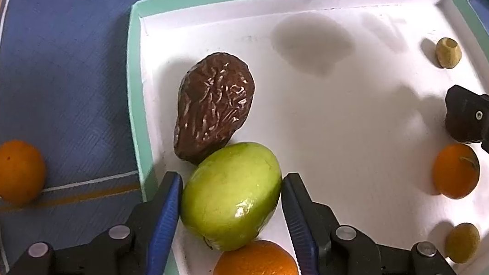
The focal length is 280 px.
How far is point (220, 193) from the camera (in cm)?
9.9
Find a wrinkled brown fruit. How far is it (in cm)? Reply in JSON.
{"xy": [214, 105], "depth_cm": 12.8}
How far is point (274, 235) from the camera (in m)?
0.13
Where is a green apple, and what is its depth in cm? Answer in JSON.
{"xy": [231, 195], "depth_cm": 9.9}
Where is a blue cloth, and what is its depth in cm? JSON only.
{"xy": [78, 39], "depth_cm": 17.0}
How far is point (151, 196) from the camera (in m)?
0.12
